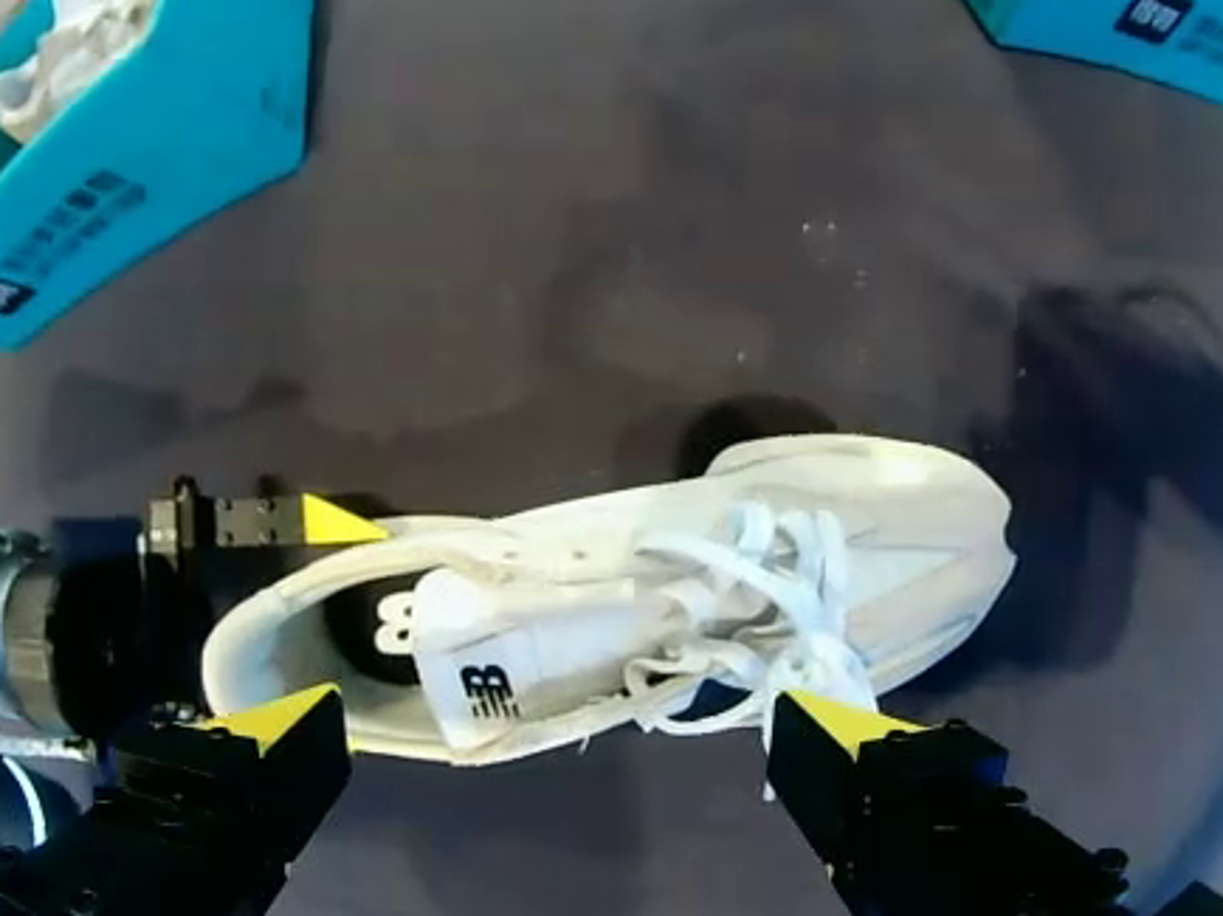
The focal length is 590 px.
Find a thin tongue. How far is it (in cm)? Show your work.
Location: (511, 655)
Edges: (415, 659), (635, 659)
Size in the image = 635 - 415 = 220 px
Real size ≈ 5.8 cm
Depth = focal length × real size / size in the image = 590 × 5.8 / 220 = 15.6 cm
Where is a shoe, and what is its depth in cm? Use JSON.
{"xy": [824, 565], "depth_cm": 15.9}
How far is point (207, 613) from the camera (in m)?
0.222
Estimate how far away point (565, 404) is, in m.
0.253
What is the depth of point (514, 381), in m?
0.257
